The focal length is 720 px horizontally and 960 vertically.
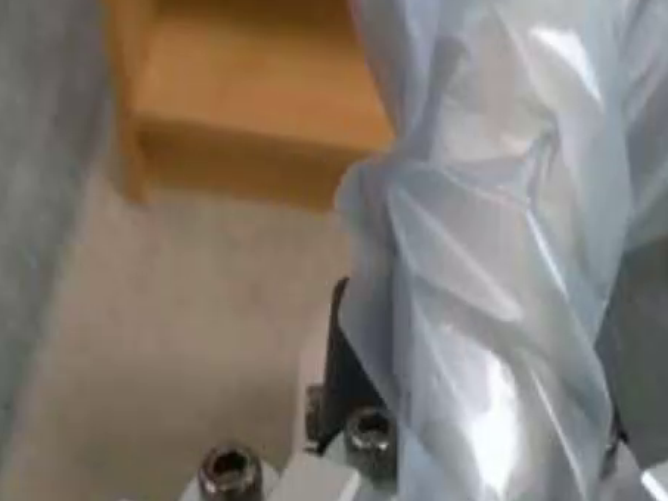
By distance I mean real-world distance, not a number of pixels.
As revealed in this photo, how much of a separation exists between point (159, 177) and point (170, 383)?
4.67 inches

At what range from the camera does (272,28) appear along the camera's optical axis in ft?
1.703

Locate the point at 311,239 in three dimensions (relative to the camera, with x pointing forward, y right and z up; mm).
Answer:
(520, -14, 6)

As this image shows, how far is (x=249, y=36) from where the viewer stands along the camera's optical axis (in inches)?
20.22

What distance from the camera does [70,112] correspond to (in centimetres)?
55.9

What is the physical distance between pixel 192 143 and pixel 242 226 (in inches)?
2.26

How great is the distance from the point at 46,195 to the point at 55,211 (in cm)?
1.4

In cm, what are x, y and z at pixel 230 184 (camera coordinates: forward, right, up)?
(51.7, -7.1, 3.5)

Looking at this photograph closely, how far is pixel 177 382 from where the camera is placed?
1.515 ft

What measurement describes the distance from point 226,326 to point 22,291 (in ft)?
0.438

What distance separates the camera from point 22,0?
61.0 cm

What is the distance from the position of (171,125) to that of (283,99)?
0.244 feet

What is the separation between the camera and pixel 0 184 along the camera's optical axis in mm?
521

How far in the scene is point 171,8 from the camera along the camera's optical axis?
0.517 m

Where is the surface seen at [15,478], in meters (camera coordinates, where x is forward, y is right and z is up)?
(0.426, -0.182, -0.098)

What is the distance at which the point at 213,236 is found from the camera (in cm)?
51.2

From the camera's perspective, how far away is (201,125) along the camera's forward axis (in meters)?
0.474

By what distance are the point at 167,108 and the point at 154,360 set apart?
122mm
